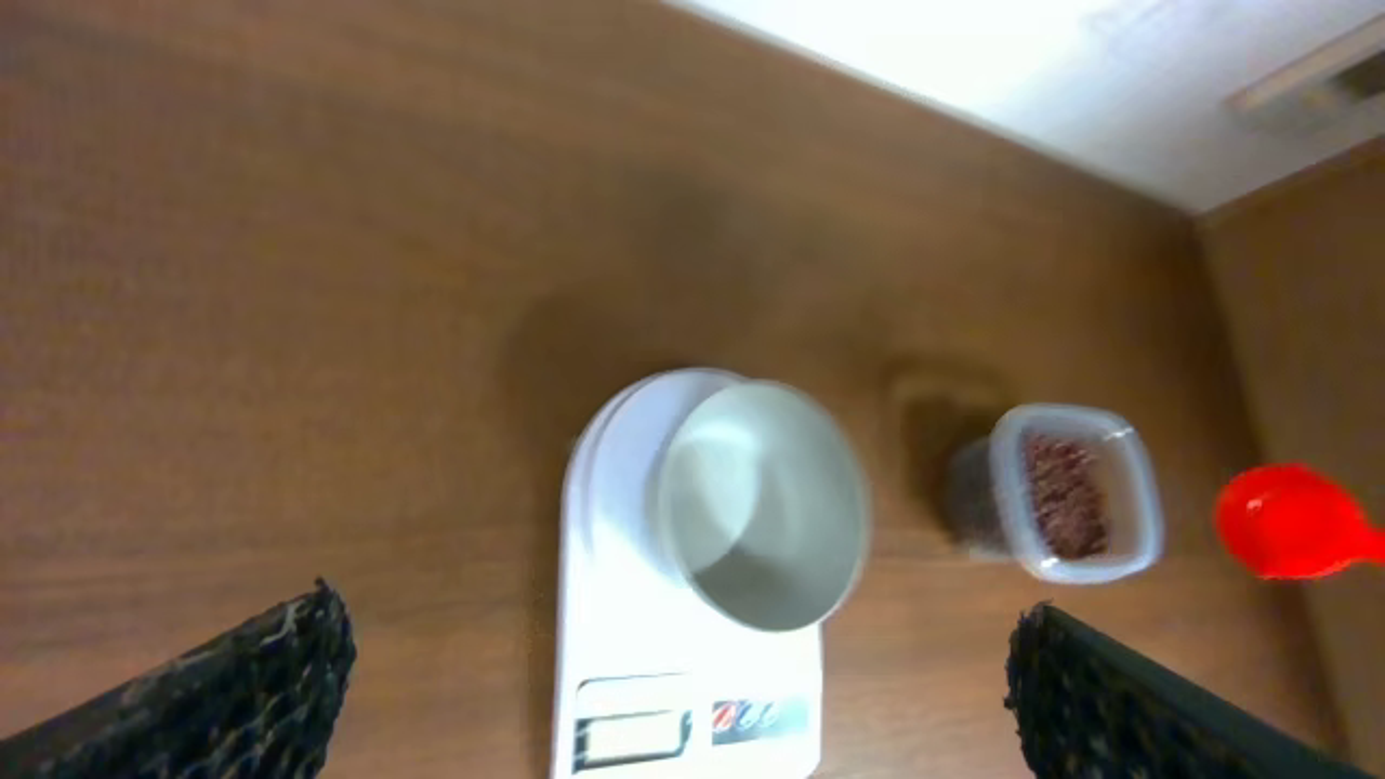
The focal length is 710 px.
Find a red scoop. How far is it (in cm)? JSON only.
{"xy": [1295, 529], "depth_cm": 36.2}
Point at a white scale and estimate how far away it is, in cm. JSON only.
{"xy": [689, 691], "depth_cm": 36.0}
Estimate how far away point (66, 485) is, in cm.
27.5
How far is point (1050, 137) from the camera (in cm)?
71.9
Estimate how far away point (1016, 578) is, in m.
0.537
